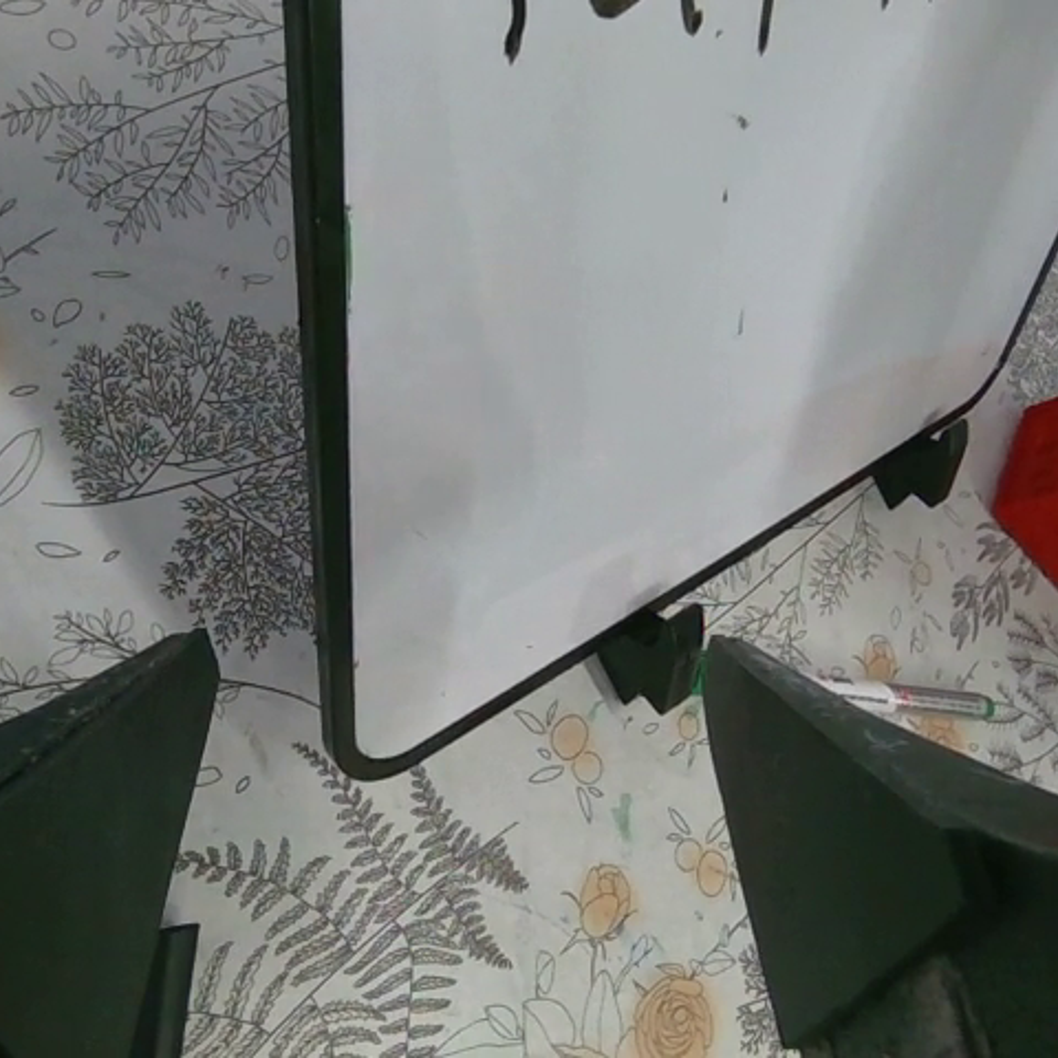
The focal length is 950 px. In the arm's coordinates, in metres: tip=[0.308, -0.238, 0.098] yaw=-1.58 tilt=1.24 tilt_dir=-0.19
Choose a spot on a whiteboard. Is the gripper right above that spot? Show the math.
Whiteboard: pixel (699, 241)
Where the gripper would land: (354, 694)
Error right in the image ≈ 0.043 m
Error up in the image ≈ 0.082 m
Image right, in the arm's axes = (cos(yaw), sin(yaw)) = (cos(-1.58), sin(-1.58)) = (-0.009, -1.000)
Image up, in the arm's axes = (-sin(yaw), cos(yaw)) = (1.000, -0.009)
Move = error right × image right + error up × image up = 0.043 × (-0.009, -1.000) + 0.082 × (1.000, -0.009) = (0.082, -0.044) m
New position = tip + move = (0.308, -0.238) + (0.082, -0.044) = (0.390, -0.282) m
Length of the move = √(0.082² + (-0.044)²) = 0.093 m
Lined up (within 0.02 m)? 0.093 ≥ 0.02, so no
